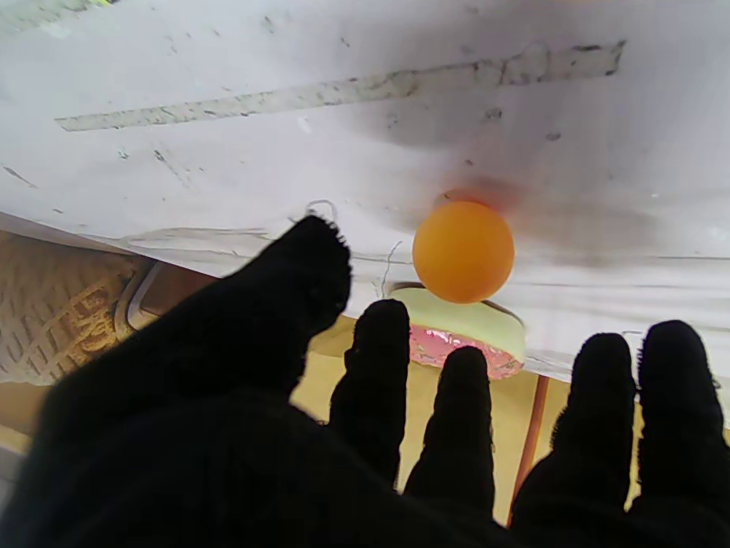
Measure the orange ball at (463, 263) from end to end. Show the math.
True size ≈ 3.8 cm
Opposite edges: (463, 201), (463, 303)
Apparent size = 303 − 201 = 102 px
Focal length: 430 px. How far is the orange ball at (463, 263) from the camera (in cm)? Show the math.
Distance from the camera = focal length × true size ÷ apparent size = 430 × 3.8 ÷ 102 = 16.0 cm
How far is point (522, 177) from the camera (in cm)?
15.0
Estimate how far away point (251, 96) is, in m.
0.15
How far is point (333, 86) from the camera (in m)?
0.14
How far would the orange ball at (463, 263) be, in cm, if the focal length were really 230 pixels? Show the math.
Distance from the camera = focal length × true size ÷ apparent size = 230 × 3.8 ÷ 102 = 8.6 cm
